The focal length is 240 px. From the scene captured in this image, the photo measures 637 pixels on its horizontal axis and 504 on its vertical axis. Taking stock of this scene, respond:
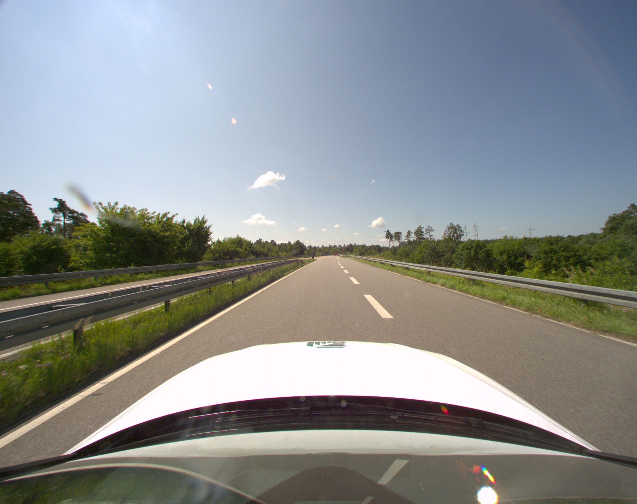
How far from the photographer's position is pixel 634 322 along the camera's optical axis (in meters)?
4.37

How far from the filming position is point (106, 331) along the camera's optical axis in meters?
3.95

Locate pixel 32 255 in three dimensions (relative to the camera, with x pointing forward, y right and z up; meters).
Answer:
(30.81, -37.54, -0.58)

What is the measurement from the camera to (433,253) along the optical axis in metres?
55.7

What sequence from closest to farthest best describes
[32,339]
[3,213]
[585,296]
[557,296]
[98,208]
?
[32,339], [585,296], [557,296], [98,208], [3,213]

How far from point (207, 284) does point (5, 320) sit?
3.84 metres

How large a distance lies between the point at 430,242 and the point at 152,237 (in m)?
67.9

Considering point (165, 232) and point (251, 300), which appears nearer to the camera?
point (251, 300)

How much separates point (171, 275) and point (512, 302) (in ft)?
58.5

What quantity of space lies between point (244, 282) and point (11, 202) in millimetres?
66501

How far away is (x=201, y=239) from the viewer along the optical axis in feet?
82.7

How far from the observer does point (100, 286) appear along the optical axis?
1084cm

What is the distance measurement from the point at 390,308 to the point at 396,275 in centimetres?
986

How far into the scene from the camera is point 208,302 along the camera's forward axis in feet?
20.7

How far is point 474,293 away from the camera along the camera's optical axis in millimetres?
8266

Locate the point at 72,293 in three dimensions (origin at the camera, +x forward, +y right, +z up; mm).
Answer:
(9008, -9456, -1617)

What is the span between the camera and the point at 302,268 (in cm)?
2333

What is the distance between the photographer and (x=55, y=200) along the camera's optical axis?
203 ft

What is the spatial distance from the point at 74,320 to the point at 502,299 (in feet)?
31.0

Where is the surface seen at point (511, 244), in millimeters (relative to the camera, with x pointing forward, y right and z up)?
(41997, 33130, 1128)

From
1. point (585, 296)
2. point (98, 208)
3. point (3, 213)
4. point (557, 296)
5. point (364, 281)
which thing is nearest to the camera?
point (585, 296)

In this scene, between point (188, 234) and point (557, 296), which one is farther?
point (188, 234)
